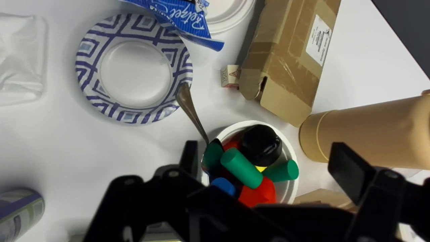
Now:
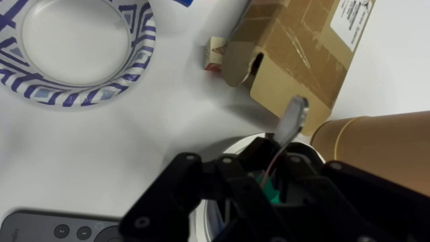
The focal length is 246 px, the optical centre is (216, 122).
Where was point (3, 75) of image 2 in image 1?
[103, 107]
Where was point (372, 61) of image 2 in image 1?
[335, 68]
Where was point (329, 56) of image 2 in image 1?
[307, 72]
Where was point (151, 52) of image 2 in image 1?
[191, 81]
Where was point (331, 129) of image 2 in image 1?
[313, 120]
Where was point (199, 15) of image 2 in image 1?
hidden
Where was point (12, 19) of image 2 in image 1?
[96, 66]
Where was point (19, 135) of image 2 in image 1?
[106, 146]
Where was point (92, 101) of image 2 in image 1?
[159, 118]
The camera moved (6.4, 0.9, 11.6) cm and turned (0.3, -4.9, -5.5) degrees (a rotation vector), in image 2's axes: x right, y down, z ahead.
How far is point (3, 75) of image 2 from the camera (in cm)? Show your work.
Match in image 1: (103, 107)
Lens distortion: small
Corrected for the turn = (103, 107) rotated by (-0.3, 4.9, 5.5) degrees = (129, 99)
Parallax in x = 129 − 3 = 126 px
Pixels from centre = 129 − 216 = -87 px
Depth = (focal length × move right − pixels from centre × move ahead) ÷ parallax = (246 × 6.4 − (-87) × 11.6) ÷ 126 = (1574.4 − (-1009.2)) ÷ 126 = 2583.6 ÷ 126 = 20.5 cm
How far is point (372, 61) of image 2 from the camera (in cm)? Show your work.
Match in image 1: (335, 68)
Lens distortion: small
Corrected for the turn = (335, 68) rotated by (-0.3, 4.9, 5.5) degrees = (367, 80)
Parallax in y = 80 − 61 = 19 px
Pixels from centre = 80 − 122 = -42 px
Depth = (focal length × move down − pixels from centre × move ahead) ÷ parallax = (246 × 0.9 − (-42) × 11.6) ÷ 19 = (221.4 − (-487.2)) ÷ 19 = 708.6 ÷ 19 = 37.3 cm
